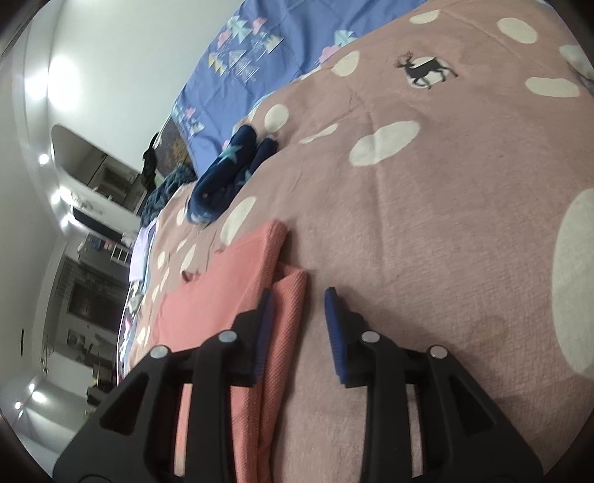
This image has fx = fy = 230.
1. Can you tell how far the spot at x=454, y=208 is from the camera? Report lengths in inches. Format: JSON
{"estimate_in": 3.5}
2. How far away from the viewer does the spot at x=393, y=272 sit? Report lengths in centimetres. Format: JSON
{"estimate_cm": 9.8}
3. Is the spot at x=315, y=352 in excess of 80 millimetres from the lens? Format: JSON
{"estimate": true}
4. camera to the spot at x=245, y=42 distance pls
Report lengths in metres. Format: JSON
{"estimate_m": 0.638}
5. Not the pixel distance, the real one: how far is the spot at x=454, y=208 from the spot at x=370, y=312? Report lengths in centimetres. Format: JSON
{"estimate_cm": 6.3}
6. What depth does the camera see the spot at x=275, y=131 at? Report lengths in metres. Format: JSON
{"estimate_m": 0.445}
